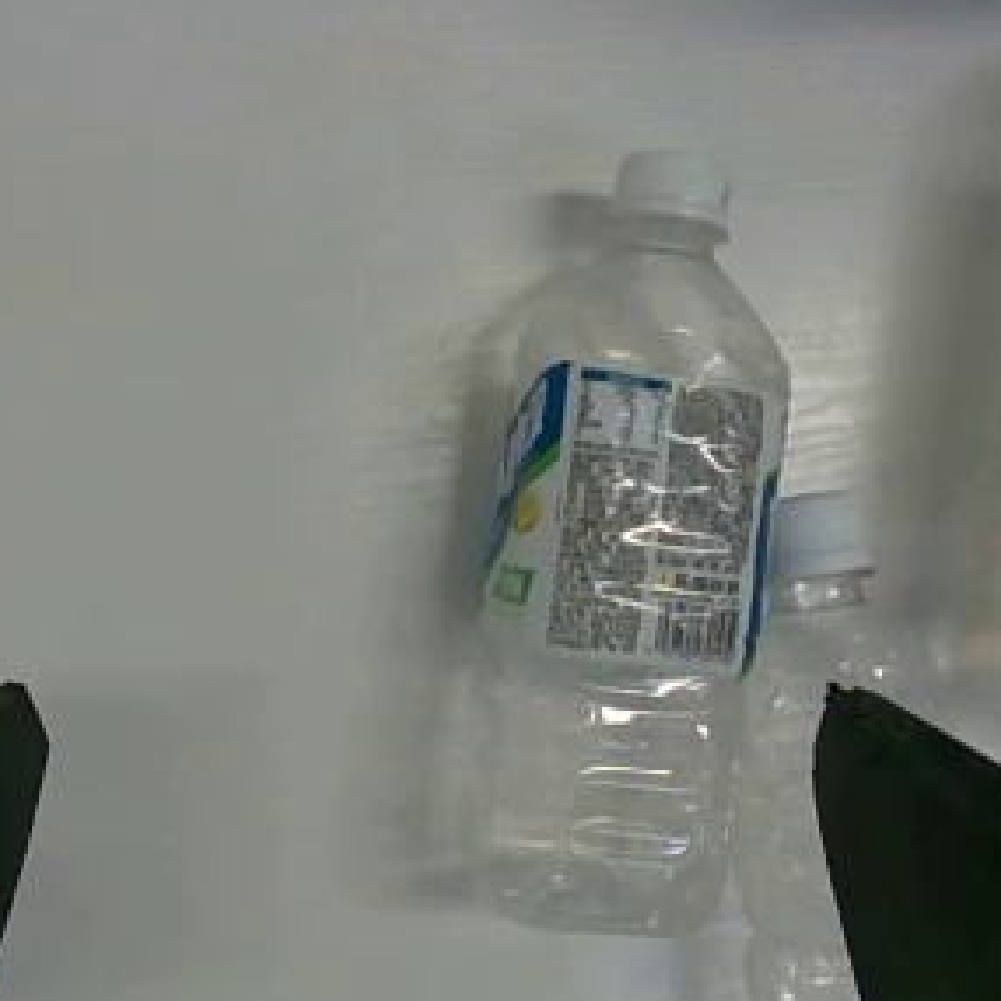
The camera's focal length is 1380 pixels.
Cutting away the image from the top down, is the wide white cap located at <659, 180> gone before the bottle located at <621, 607>? Answer: yes
To shove the wide white cap located at <659, 180> toward the middle of the image, which side of it do you press on, left or right? Answer: right
